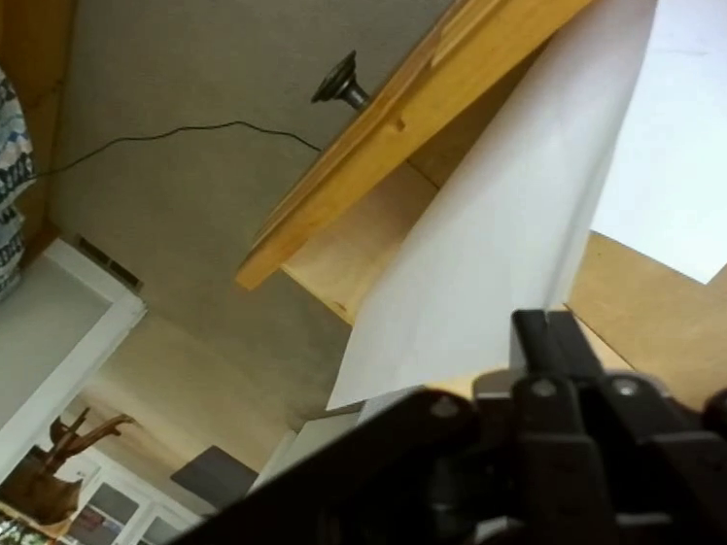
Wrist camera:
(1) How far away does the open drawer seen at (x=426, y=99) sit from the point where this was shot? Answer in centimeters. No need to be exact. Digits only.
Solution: 22
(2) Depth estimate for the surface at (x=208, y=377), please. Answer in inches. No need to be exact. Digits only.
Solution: 128
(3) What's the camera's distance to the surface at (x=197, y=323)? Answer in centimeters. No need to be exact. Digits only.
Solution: 276
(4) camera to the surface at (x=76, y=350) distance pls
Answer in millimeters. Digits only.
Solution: 2791
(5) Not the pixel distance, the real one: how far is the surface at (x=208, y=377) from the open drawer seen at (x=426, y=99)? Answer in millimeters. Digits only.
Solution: 3153
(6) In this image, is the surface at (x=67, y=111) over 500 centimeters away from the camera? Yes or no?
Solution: No.
